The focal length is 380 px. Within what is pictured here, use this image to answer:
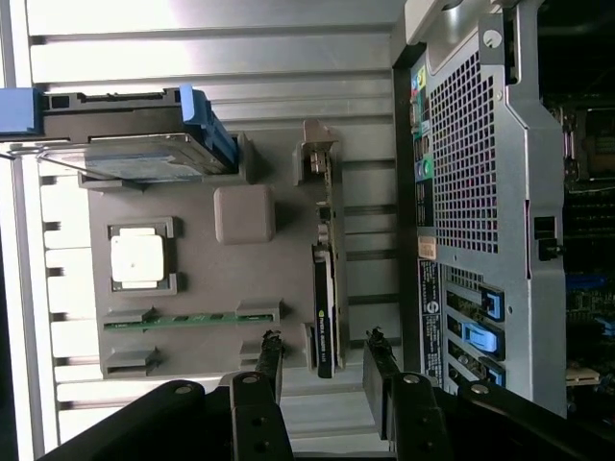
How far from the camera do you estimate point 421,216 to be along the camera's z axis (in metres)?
0.305

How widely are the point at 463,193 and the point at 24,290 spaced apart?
363mm

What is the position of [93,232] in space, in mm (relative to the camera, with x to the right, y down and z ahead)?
(-182, -2, 320)

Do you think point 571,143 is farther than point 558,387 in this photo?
Yes

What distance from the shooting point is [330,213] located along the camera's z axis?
0.251 meters

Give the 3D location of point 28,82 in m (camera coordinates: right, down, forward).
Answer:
(-0.239, -0.131, 0.321)

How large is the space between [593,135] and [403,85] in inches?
6.57

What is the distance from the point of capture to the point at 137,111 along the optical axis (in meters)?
0.174

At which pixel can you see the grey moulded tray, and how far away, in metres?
(221, 273), 0.326 metres

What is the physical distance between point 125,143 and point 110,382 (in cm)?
24.7

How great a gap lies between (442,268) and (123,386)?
297 mm

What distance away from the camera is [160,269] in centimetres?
30.8

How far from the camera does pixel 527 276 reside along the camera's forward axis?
0.170 meters

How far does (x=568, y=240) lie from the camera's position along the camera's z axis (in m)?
0.321

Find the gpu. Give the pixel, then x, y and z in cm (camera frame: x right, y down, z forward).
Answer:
[325, 289], at (1.2, 3.7, 25.4)

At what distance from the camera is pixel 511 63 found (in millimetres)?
182

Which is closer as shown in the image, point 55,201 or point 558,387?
point 558,387

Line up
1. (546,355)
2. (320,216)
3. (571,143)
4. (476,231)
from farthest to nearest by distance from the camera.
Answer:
(571,143) → (320,216) → (476,231) → (546,355)

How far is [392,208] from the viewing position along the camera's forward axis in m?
0.334
